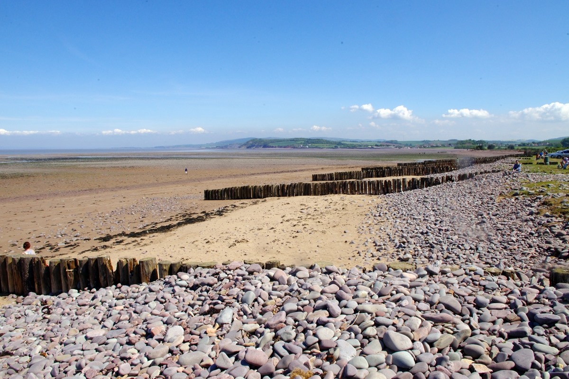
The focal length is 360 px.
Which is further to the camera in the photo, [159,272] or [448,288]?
[159,272]

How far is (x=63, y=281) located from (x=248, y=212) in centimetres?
944

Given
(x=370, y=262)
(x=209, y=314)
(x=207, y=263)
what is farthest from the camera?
(x=370, y=262)

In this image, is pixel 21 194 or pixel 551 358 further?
pixel 21 194

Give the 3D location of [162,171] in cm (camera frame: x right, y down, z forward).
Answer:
(-1478, -216, 4431)

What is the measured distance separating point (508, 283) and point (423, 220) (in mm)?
6807

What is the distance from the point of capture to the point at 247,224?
14023 mm

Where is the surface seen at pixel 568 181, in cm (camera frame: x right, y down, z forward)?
(1359, -40, 1744)

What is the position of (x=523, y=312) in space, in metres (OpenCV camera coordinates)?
(3.22, 1.66, 4.91)

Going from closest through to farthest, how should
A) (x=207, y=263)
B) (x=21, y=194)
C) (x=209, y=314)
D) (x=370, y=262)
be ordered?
(x=209, y=314)
(x=207, y=263)
(x=370, y=262)
(x=21, y=194)

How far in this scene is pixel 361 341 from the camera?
4.61 meters

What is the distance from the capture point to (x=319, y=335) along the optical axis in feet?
15.4

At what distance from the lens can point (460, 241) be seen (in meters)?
10.1

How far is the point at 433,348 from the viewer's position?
438cm

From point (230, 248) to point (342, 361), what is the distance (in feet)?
23.3

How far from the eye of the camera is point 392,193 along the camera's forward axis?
19688mm

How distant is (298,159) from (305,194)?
49.6m

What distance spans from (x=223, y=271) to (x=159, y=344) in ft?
7.18

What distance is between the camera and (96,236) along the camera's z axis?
14219 millimetres

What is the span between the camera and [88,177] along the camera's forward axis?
37688 millimetres

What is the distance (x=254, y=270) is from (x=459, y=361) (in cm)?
382

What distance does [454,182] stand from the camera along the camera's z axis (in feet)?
72.5

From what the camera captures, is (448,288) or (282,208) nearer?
(448,288)
